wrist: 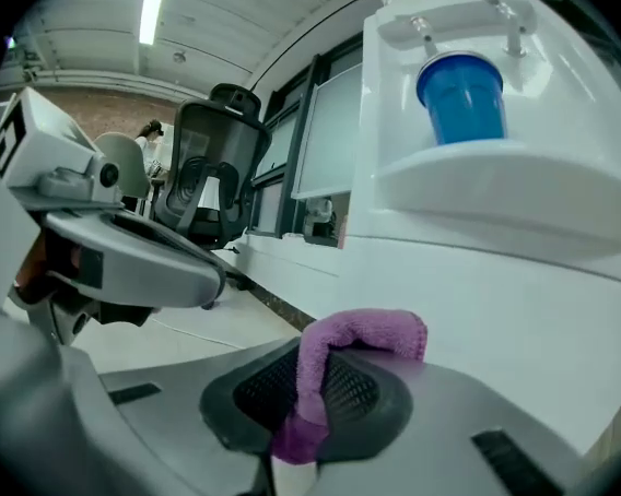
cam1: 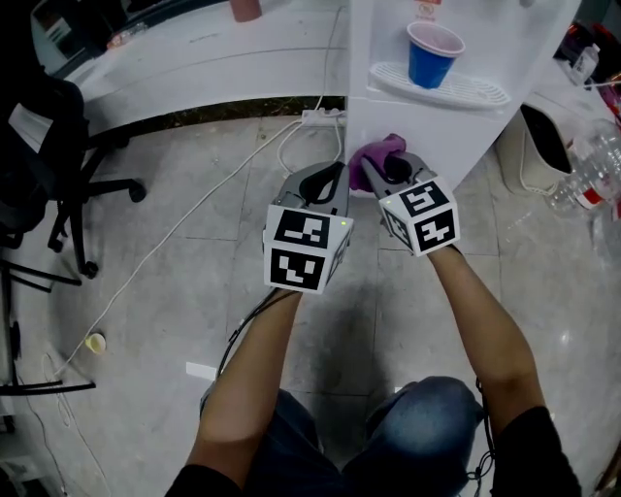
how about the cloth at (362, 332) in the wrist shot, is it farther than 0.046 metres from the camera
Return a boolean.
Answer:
True
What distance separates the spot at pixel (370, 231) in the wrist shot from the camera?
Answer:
Maybe 0.135 metres.
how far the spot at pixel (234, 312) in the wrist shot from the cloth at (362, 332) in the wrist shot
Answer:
Close to 0.838 metres.
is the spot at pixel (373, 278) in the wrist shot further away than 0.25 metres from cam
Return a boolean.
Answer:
False
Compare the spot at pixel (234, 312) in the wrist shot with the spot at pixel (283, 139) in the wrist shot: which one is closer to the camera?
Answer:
That's the spot at pixel (234, 312) in the wrist shot.
